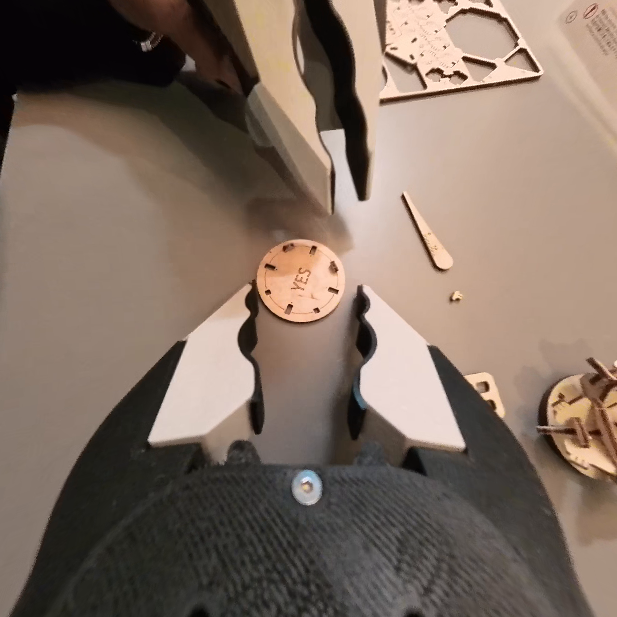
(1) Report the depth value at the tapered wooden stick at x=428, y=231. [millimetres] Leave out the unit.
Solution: 168
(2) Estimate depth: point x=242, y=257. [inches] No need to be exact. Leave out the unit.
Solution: 6
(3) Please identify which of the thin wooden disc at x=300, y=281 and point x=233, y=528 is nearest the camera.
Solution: point x=233, y=528
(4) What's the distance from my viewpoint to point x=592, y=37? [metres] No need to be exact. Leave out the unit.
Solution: 0.20
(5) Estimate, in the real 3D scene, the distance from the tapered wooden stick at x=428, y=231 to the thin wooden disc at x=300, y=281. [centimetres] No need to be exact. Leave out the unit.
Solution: 9
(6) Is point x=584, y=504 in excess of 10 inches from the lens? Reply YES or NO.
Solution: NO
